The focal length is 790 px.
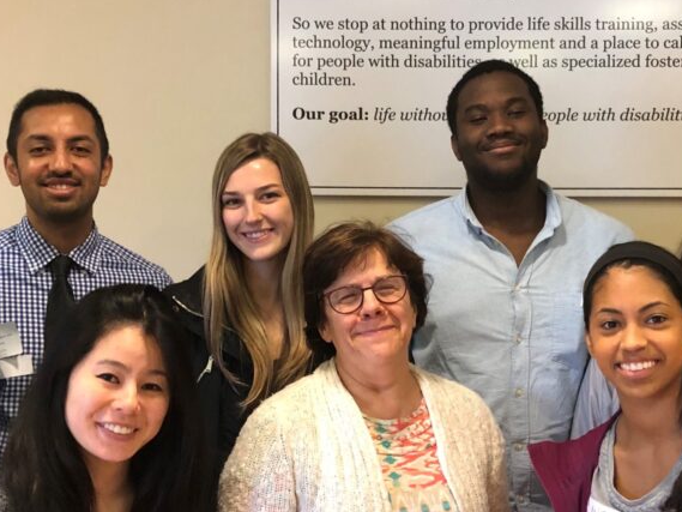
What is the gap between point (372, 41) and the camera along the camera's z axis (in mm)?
2850

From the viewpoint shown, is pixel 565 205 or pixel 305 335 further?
pixel 565 205

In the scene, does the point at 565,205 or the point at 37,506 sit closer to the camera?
the point at 37,506

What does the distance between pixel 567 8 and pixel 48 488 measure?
2297mm

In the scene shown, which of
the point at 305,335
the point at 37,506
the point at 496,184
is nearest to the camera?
the point at 37,506

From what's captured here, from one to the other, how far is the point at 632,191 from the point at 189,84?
164 centimetres

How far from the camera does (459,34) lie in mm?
2815

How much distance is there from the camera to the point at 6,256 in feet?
7.63

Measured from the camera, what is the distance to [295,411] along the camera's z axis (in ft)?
5.31

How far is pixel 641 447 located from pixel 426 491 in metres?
0.47

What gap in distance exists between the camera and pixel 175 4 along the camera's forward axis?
2932 mm

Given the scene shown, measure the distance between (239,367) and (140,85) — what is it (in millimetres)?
1403

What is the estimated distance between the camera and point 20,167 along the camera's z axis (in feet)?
7.83

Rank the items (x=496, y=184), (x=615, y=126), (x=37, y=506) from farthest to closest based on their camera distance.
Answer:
(x=615, y=126) → (x=496, y=184) → (x=37, y=506)

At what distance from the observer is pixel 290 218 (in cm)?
206

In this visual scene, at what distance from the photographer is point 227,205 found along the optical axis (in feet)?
6.87

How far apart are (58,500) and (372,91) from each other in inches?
73.7

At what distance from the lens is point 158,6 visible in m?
2.94

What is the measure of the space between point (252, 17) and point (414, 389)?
173 cm

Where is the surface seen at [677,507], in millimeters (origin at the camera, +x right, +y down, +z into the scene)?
(654, 488, 1465)

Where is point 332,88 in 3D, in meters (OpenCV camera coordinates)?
(-0.03, -0.60, 2.86)

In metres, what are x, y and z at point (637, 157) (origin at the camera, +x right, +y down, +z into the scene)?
(1.06, -0.35, 2.76)
